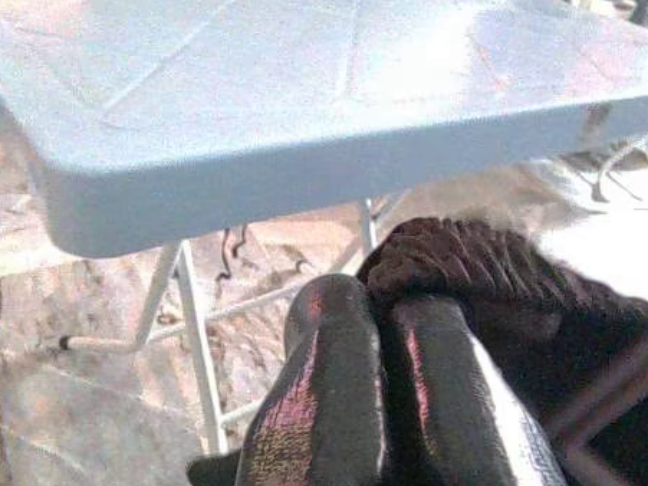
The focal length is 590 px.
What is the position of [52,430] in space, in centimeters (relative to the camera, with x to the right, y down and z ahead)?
(-44.0, 30.5, 94.2)

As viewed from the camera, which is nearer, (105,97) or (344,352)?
(344,352)

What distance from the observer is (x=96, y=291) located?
1231 millimetres

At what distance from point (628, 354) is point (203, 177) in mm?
211

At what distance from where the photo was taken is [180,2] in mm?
464

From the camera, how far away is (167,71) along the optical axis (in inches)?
13.24

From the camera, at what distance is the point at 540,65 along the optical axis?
1.536 ft

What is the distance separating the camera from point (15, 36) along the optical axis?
1.137 ft

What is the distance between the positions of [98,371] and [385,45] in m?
0.846

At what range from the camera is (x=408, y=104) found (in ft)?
1.152

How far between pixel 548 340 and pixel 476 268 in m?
0.020

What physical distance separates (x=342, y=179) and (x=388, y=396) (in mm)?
261

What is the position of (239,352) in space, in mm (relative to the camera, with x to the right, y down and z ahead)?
(-165, 215, 1137)

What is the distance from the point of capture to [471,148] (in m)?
0.368

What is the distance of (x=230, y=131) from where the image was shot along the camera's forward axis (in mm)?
288

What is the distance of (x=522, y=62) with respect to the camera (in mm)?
468

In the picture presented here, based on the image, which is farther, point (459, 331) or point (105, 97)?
point (105, 97)

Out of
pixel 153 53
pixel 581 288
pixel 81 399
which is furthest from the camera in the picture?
pixel 81 399

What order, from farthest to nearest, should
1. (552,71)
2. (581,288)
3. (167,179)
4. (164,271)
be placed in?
(164,271)
(552,71)
(167,179)
(581,288)

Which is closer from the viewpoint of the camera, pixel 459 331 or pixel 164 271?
pixel 459 331

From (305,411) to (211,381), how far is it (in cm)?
77.6

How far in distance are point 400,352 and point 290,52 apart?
358 millimetres

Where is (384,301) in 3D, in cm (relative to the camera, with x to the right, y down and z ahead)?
(0.8, 0.8, 8.2)
